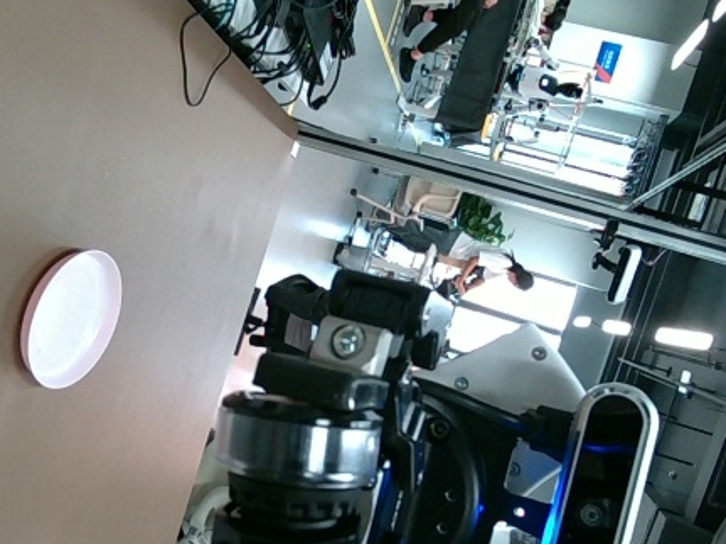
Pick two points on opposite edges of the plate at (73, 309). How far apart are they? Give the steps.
Physical size ≈ 18.3 cm
Edge pixels: (44, 384), (97, 251)
Apparent size = √((97 - 44)² + (384 - 251)²) = 143 px
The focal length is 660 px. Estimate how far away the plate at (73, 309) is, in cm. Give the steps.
Depth = focal length · physical size / apparent size = 660 · 18.3 / 143 = 84.5 cm
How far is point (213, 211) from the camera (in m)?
1.183
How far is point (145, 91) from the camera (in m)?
0.854
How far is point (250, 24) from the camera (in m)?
1.051
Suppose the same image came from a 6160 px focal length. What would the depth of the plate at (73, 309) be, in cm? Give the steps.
Depth = focal length · physical size / apparent size = 6160 · 18.3 / 143 = 788.3 cm
